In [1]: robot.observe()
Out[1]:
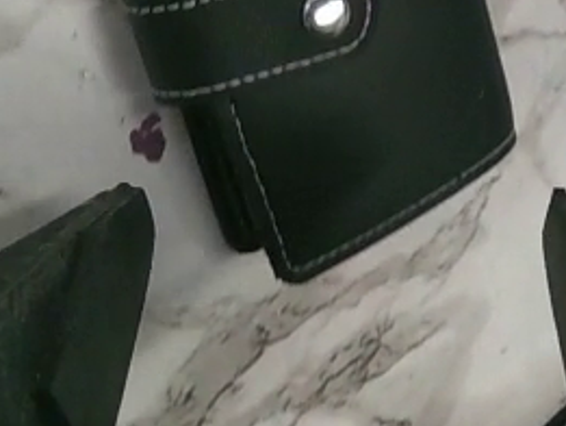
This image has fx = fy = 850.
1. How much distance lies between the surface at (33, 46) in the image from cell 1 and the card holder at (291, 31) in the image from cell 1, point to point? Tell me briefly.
~1.9 inches
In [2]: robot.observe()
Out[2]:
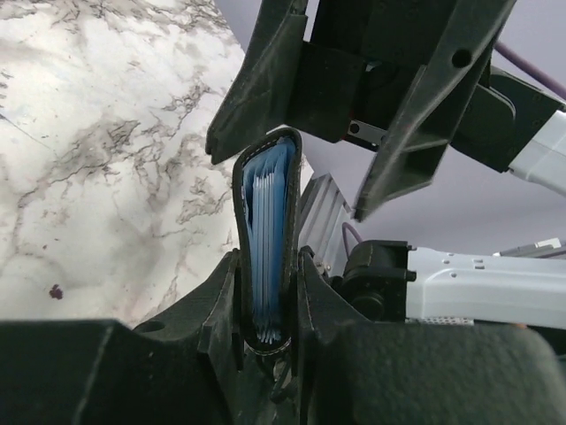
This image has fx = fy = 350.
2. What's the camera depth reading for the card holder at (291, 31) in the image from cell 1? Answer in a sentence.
It's roughly 6.2 inches from the lens.
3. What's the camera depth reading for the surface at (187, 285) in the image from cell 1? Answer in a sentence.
The camera is 7.4 inches from the surface at (187, 285) in the image from cell 1.
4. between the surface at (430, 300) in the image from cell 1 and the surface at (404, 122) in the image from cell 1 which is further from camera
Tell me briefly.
Probably the surface at (430, 300) in the image from cell 1.
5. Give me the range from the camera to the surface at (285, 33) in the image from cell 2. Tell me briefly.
Depth: 6.7 inches.
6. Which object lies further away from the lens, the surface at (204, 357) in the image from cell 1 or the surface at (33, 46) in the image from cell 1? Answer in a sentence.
It would be the surface at (204, 357) in the image from cell 1.
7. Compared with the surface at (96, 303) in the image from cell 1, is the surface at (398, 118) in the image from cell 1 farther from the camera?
Yes
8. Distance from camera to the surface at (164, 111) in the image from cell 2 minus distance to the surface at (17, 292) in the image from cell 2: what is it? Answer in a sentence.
My estimate is 6.0 inches.
